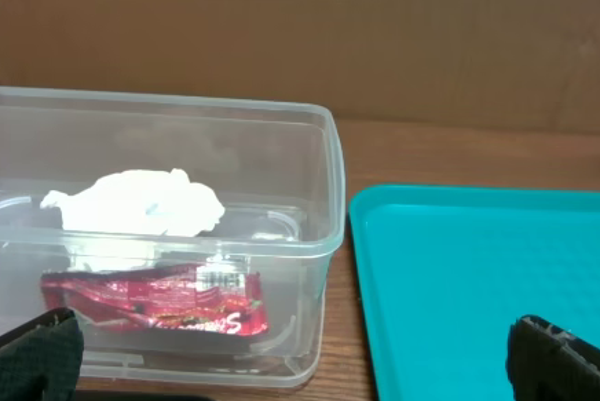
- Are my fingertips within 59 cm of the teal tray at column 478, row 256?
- Yes
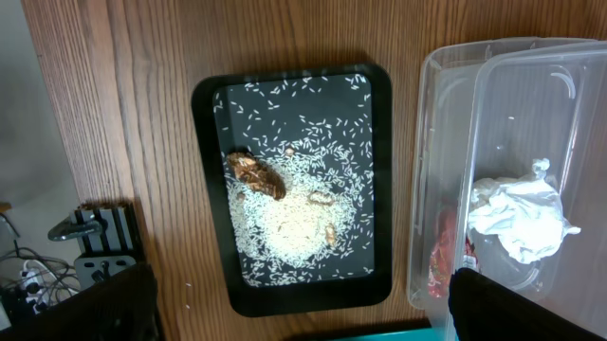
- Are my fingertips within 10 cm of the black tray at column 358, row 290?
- No
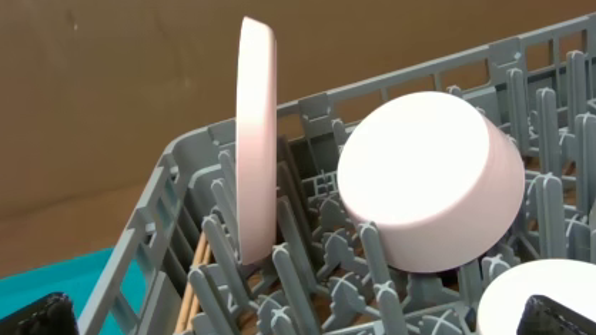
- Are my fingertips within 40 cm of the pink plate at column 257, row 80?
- Yes
